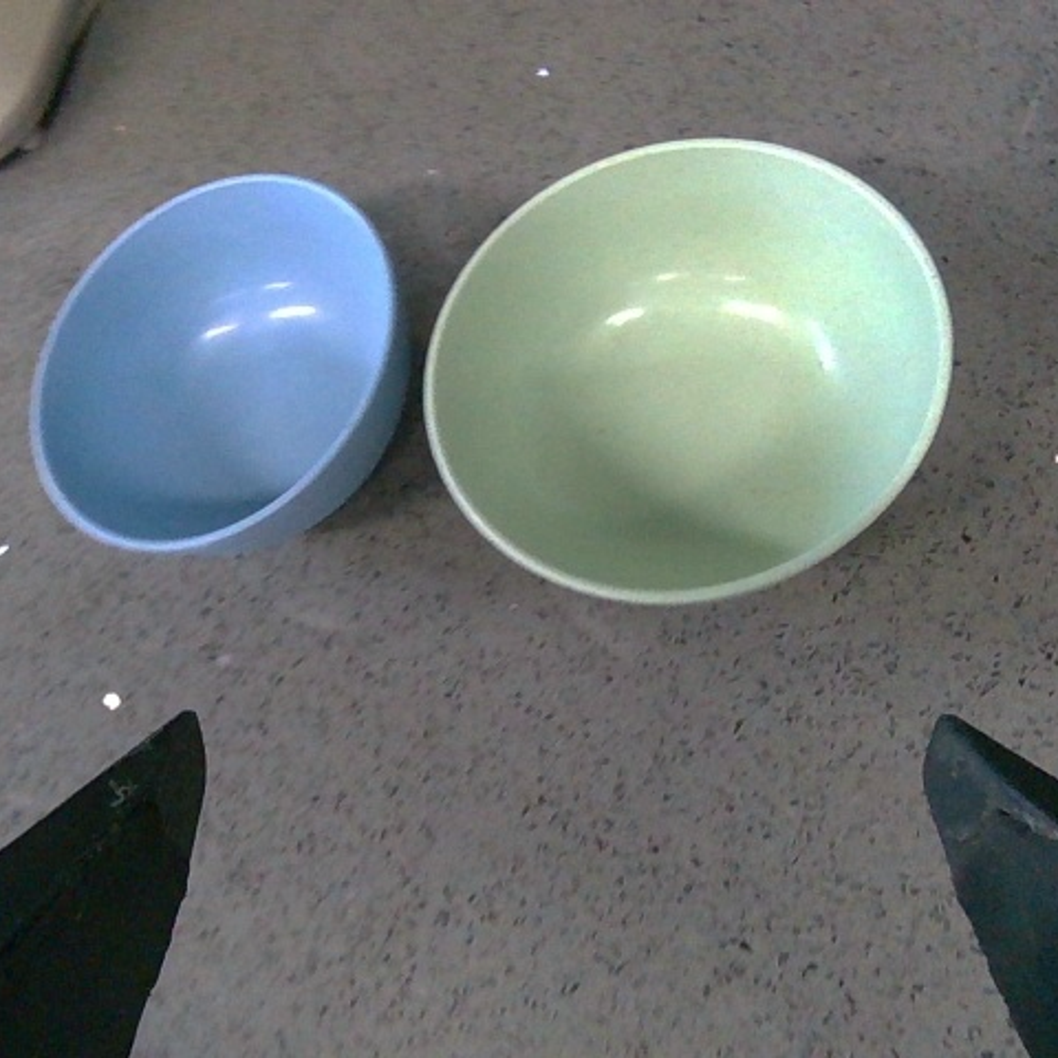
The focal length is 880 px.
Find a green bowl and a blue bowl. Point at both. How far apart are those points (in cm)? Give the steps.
Green bowl: pixel (688, 358), depth ≈ 27.6 cm
Blue bowl: pixel (219, 391), depth ≈ 32.7 cm
Difference across the image ≈ 16.3 cm
Depth difference = 32.7 - 27.6 = 5.1 cm
Straight-line distance = √(difference across the image² + depth difference²) = √(16.3² + 5.1²) = 17.1 cm
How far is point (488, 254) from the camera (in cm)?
25.2
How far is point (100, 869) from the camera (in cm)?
7.5
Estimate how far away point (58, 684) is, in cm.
32.3
